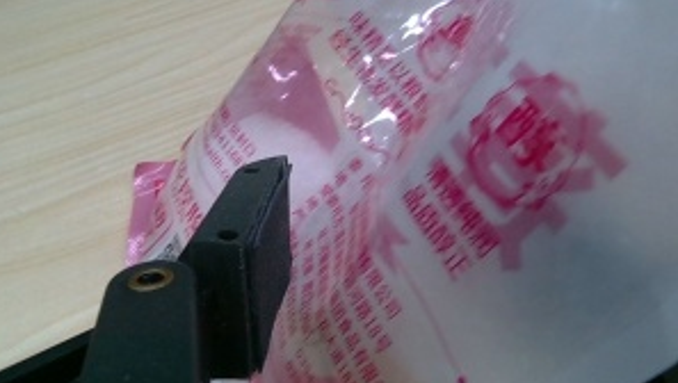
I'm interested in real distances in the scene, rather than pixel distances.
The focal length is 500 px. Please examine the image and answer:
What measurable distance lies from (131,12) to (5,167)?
5.24 inches

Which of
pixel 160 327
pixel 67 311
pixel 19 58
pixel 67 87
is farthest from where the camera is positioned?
pixel 19 58

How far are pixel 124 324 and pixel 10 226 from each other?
6.77 inches

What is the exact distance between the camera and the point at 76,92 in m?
0.262

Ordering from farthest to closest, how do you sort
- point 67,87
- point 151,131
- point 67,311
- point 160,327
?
1. point 67,87
2. point 151,131
3. point 67,311
4. point 160,327

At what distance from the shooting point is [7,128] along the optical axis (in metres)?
0.247

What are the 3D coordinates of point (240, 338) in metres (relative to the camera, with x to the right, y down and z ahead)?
(-0.016, 0.024, 0.081)

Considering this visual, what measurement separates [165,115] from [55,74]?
0.260ft

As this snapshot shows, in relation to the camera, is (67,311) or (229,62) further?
(229,62)

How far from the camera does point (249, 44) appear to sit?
0.281 metres

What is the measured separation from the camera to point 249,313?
8.1 cm

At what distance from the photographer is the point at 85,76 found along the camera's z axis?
272 mm

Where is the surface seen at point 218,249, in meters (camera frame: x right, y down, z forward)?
(-0.019, 0.009, 0.078)

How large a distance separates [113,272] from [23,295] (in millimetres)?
31

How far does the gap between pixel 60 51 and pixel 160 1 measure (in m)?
0.069

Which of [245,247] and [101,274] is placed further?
[101,274]

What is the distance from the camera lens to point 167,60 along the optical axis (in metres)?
0.276

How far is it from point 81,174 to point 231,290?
174 millimetres

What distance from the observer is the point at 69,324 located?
0.174m

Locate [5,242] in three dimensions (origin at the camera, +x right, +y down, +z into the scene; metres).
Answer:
(-0.131, 0.020, 0.200)

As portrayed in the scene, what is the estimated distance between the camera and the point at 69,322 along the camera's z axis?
17.5 centimetres

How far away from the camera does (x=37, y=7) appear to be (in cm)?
32.6

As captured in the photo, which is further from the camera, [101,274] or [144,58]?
[144,58]
